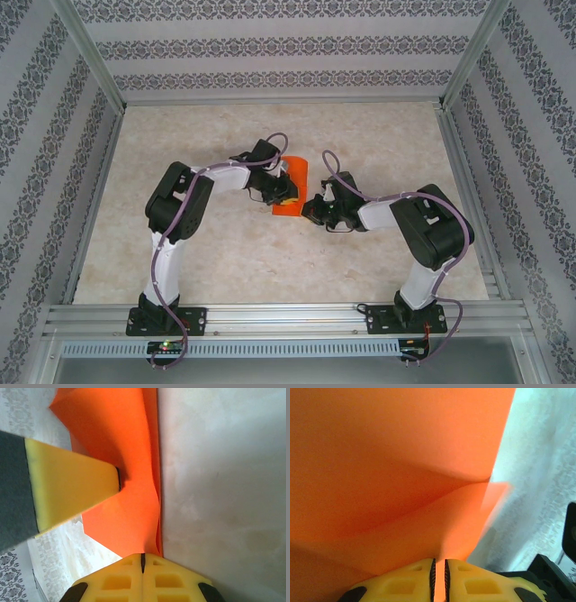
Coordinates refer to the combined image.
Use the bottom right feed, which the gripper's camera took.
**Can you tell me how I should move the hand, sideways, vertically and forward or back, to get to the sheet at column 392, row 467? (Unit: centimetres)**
Left 1.5 centimetres, then up 5.4 centimetres, then back 1.2 centimetres

